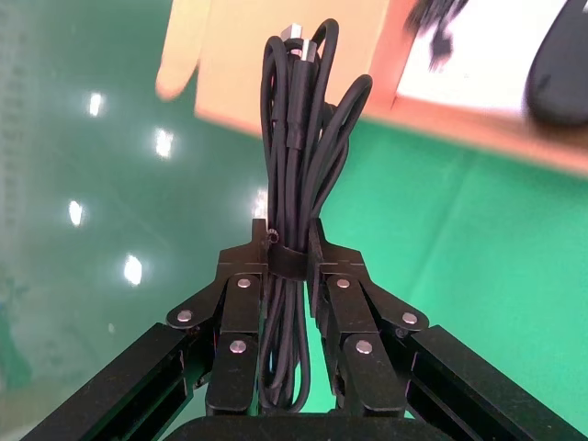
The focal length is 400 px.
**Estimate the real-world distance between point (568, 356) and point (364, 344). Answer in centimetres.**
26.1 cm

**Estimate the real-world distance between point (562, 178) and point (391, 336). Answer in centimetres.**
23.5 cm

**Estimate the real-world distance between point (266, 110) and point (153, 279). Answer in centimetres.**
43.4 cm

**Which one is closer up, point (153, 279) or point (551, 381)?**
Point (551, 381)

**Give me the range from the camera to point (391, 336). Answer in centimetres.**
10.9 cm

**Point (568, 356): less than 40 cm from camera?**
Yes

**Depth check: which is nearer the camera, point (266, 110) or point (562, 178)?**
Point (266, 110)

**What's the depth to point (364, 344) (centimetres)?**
9.5 cm

